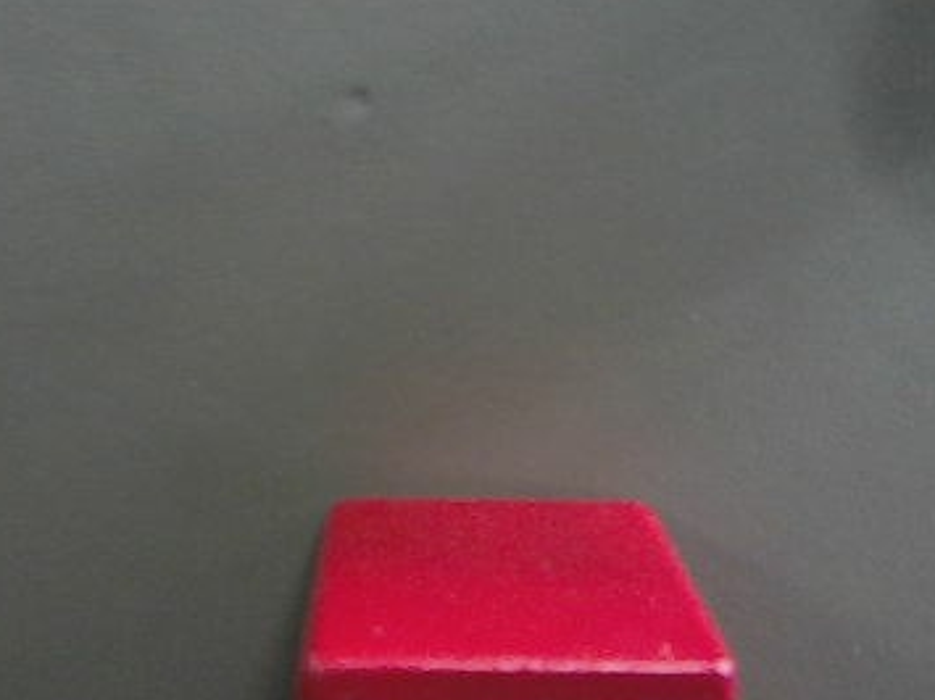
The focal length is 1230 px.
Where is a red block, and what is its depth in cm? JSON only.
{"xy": [520, 664], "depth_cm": 13.5}
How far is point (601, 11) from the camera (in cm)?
17.6
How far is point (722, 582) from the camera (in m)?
0.186
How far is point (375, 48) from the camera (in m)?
0.176
